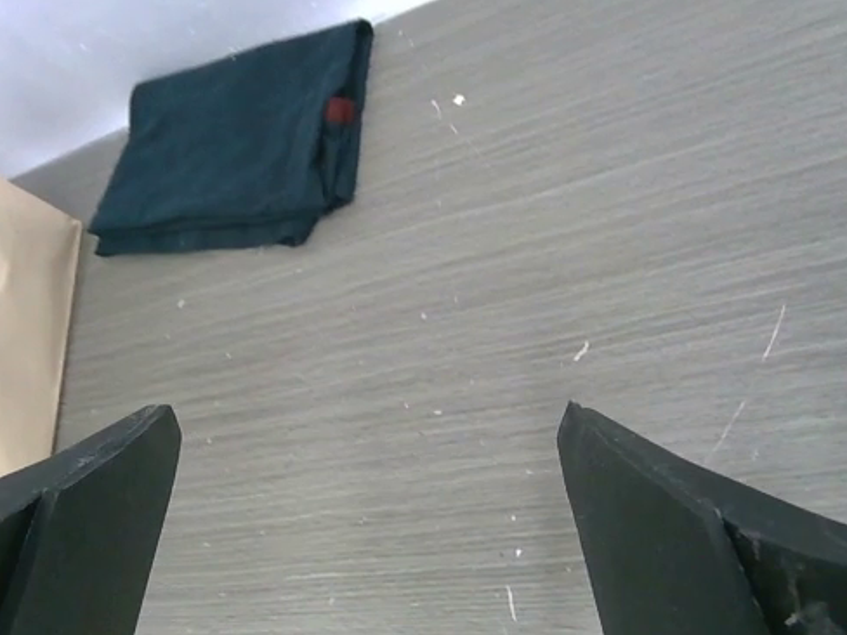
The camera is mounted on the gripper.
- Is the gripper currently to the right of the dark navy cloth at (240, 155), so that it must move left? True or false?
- true
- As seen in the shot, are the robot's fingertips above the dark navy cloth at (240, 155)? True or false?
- false
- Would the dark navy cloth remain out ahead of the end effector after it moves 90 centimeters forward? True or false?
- false
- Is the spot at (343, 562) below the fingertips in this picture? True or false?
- true
